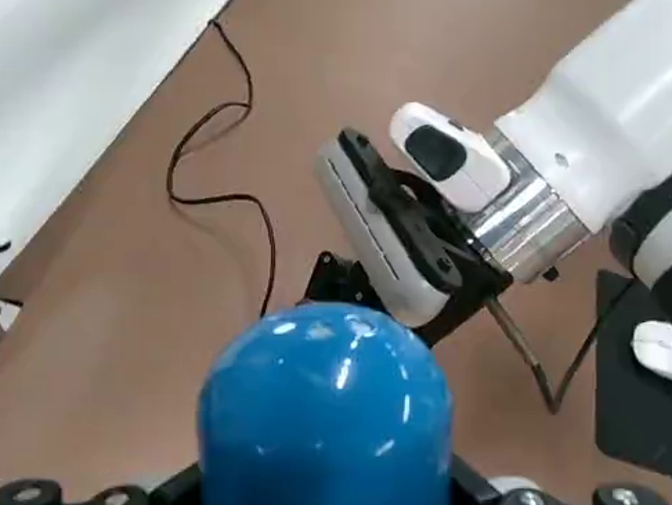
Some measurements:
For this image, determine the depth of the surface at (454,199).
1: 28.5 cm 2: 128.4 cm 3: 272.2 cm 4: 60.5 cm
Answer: 1: 28.5 cm
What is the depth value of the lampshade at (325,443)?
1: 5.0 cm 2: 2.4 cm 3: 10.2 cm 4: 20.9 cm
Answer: 3: 10.2 cm
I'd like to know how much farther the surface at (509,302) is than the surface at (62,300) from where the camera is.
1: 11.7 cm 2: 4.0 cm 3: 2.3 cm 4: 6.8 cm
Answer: 4: 6.8 cm
